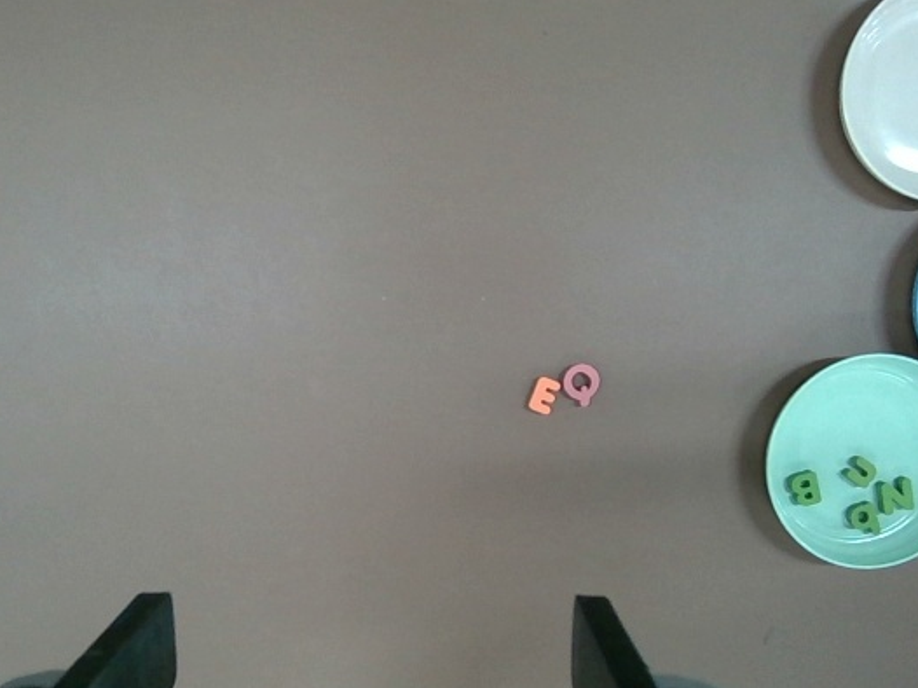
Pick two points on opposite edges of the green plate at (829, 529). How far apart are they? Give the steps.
True size: about 19.9 cm
Opposite edges: (866, 355), (866, 568)
Size in the image = 568 - 355 = 213 px
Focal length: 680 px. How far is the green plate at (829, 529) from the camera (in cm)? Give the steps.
Distance from the camera = focal length * true size / size in the image = 680 * 19.9 / 213 = 63.5 cm
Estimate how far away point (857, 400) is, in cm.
62.8
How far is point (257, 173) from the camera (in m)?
0.604
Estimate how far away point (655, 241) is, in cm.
61.7
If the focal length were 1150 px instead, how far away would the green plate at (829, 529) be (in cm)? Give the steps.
Distance from the camera = focal length * true size / size in the image = 1150 * 19.9 / 213 = 107.4 cm
